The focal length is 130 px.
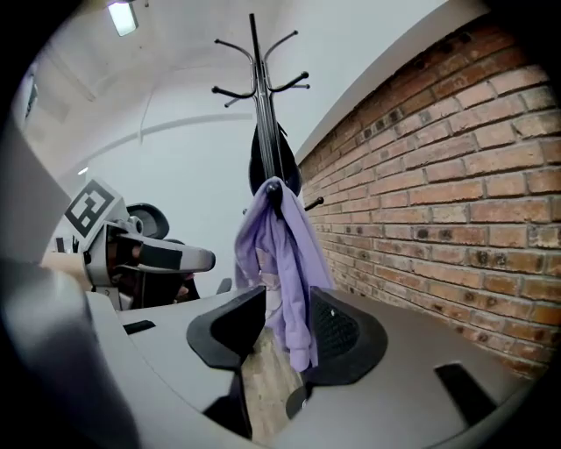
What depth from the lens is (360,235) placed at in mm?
578

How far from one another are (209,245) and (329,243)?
98.7cm

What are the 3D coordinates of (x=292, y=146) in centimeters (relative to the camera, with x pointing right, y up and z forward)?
(5.8, 51.7, 81.4)

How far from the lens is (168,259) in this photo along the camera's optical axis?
0.104m

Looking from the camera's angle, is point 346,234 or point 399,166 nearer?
point 399,166

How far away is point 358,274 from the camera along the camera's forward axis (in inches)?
24.00

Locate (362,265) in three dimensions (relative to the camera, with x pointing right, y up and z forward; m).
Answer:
(0.387, -0.208, 0.578)

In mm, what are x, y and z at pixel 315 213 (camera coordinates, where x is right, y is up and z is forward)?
(239, 72, 988)

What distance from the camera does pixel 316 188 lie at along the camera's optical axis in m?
0.904

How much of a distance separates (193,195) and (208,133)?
638 millimetres

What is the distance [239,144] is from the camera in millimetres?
1151

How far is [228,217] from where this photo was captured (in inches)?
44.17

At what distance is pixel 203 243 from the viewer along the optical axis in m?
1.054

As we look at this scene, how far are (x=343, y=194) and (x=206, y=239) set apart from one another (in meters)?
1.114

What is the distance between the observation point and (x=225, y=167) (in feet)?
3.664

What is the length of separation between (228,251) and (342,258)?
36.37 inches

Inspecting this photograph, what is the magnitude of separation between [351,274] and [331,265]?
0.187 meters

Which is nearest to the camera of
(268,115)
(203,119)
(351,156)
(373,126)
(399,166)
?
(268,115)

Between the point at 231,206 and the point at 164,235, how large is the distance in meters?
0.727

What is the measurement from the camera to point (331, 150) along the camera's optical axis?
26.58 inches

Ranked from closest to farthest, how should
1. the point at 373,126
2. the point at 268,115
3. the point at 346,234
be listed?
the point at 268,115 → the point at 373,126 → the point at 346,234

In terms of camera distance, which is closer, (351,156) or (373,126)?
(373,126)

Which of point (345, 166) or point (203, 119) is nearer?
point (345, 166)
